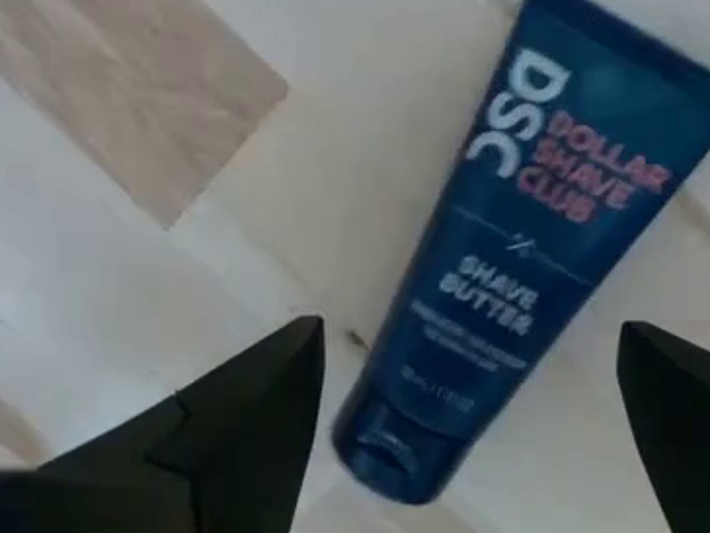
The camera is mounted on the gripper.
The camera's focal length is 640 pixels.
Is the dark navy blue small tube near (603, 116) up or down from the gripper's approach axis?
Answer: up
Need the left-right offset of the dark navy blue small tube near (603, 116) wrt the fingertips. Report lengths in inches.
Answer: right by 1.0
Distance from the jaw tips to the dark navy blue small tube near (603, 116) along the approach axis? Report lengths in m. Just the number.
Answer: 0.024
